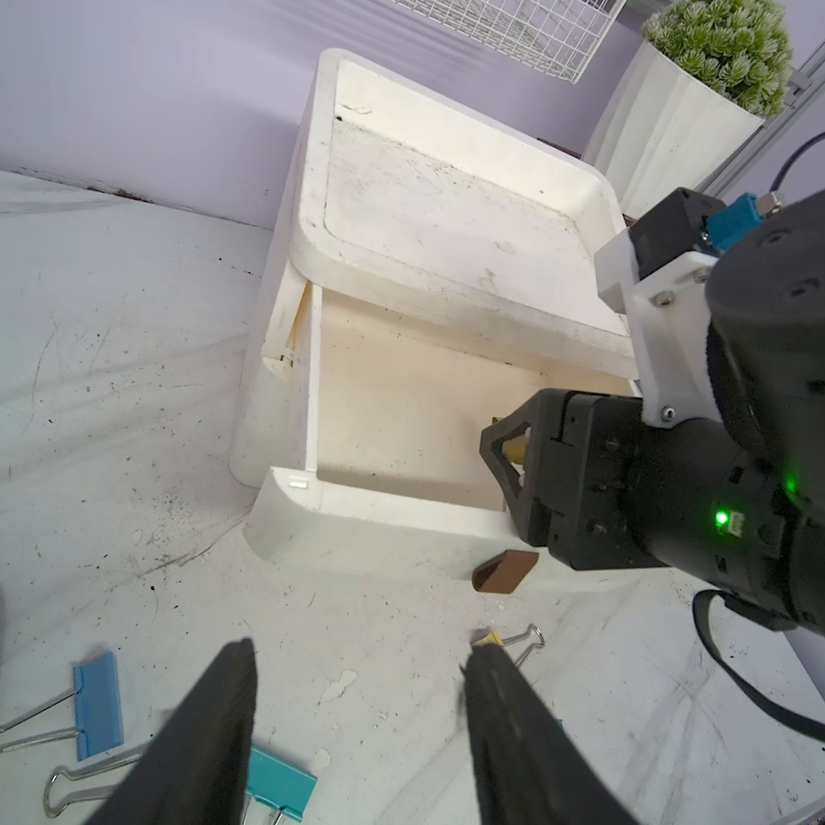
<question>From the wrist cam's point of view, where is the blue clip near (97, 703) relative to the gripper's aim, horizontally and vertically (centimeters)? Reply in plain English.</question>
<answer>The planar move that aligns the end effector with the blue clip near (97, 703) is 17.5 centimeters to the left and 20.7 centimeters down.</answer>
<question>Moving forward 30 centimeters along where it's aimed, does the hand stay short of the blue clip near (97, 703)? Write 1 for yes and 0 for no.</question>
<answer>0</answer>
